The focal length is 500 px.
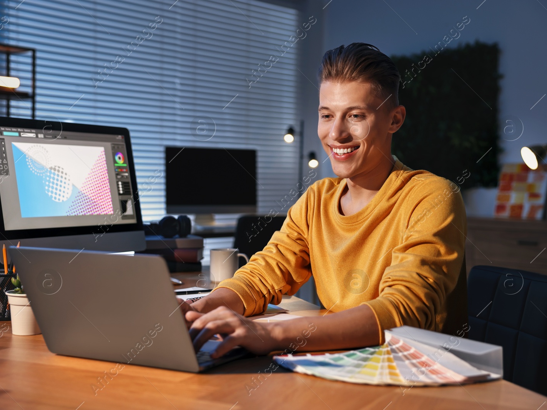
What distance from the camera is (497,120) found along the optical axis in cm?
392

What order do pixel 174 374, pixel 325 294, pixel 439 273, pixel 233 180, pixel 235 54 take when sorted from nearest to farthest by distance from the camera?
pixel 174 374 → pixel 439 273 → pixel 325 294 → pixel 233 180 → pixel 235 54

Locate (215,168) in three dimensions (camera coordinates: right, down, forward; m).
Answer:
(-0.44, -0.28, 3.82)

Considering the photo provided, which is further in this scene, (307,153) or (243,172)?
(307,153)

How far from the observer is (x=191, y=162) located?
3760 mm

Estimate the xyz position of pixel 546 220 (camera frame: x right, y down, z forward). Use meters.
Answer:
(1.77, 0.10, 3.25)

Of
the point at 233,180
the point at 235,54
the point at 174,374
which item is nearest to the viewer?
the point at 174,374

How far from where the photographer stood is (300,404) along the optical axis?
2.16 feet

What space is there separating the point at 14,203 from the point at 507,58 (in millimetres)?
3700

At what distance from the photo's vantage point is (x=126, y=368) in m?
0.80

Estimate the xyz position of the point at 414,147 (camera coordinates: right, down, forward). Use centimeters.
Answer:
(123, -50, 437)

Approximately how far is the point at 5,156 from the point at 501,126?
359cm

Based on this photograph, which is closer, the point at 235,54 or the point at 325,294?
the point at 325,294

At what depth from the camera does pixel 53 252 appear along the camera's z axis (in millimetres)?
772

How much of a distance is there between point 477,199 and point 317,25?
2502 millimetres

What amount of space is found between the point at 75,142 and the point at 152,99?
2.84 m

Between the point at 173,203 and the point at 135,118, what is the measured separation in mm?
987

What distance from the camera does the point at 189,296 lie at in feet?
4.14

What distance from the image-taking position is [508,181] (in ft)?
12.3

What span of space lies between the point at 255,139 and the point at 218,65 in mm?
786

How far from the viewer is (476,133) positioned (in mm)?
3988

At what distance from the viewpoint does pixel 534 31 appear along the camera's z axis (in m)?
3.70

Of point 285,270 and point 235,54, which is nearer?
point 285,270
